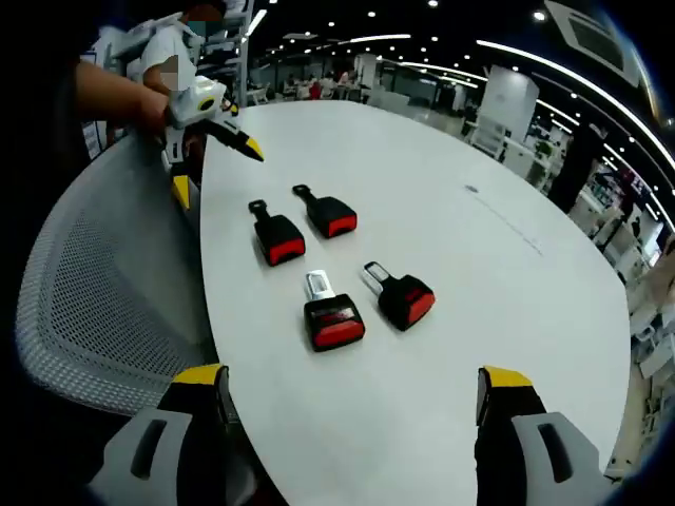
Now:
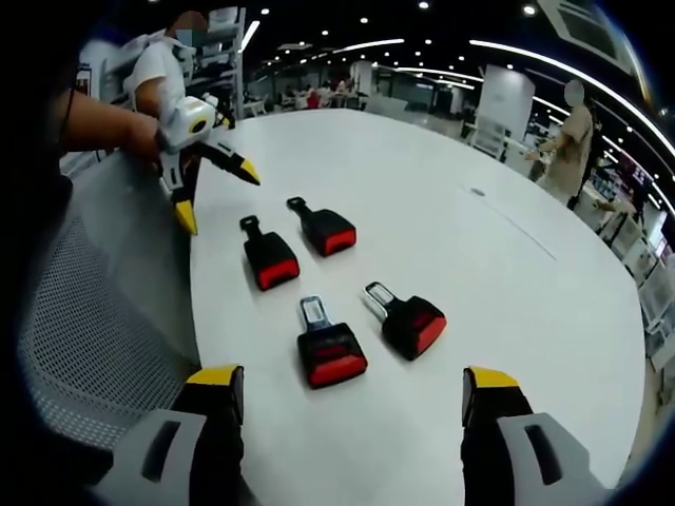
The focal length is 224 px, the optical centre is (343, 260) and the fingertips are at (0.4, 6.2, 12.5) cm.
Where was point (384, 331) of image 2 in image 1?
[380, 304]
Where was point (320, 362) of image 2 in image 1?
[324, 325]
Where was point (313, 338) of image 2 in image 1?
[318, 306]
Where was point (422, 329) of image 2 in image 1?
[413, 303]
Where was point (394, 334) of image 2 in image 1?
[389, 307]
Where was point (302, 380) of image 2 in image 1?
[306, 344]
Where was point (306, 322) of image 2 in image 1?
[311, 293]
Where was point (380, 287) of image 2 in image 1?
[377, 266]
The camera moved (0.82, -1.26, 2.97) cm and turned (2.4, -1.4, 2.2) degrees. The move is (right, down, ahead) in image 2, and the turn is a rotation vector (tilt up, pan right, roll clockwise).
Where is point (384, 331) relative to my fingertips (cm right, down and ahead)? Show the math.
In image 1: (380, 304)
Lens distortion: too large to triangulate
Estimated depth ≈ 20.5 cm
Right of the camera ≈ 3.9 cm
Down from the camera ≈ 6.8 cm
From the fingertips = (right, down, depth) - fingertips = (3.9, 6.8, 20.5) - (0.4, 6.2, 12.5) = (3.5, 0.6, 8.0) cm
Would closing now pinch that exact spot? no
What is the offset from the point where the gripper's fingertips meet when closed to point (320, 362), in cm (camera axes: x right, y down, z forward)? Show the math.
In image 1: (324, 325)
Lens distortion: too large to triangulate
Estimated depth ≈ 16.3 cm
Right of the camera ≈ -1.9 cm
Down from the camera ≈ 8.0 cm
From the fingertips = (right, down, depth) - fingertips = (-1.9, 8.0, 16.3) - (0.4, 6.2, 12.5) = (-2.3, 1.8, 3.8) cm
Would closing now pinch that exact spot? no
